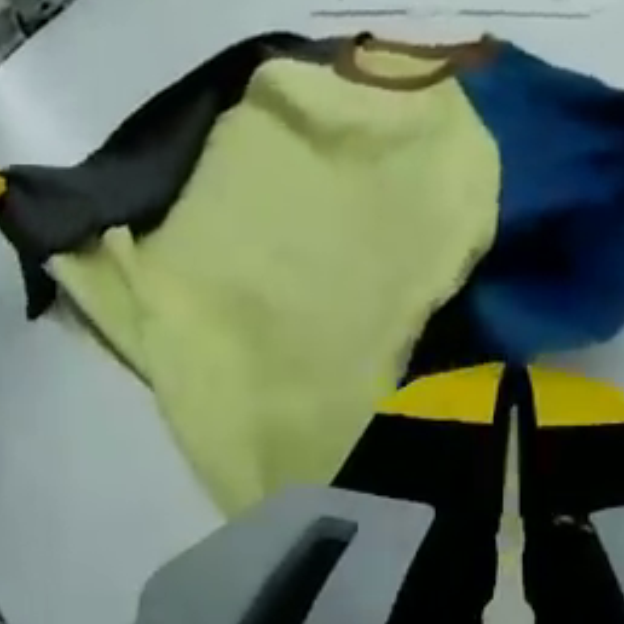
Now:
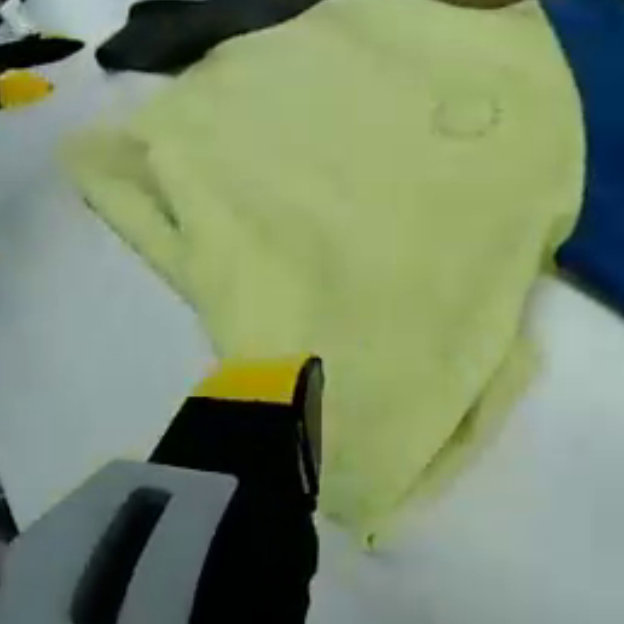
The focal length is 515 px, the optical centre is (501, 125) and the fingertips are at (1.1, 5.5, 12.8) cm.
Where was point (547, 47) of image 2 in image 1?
[469, 121]
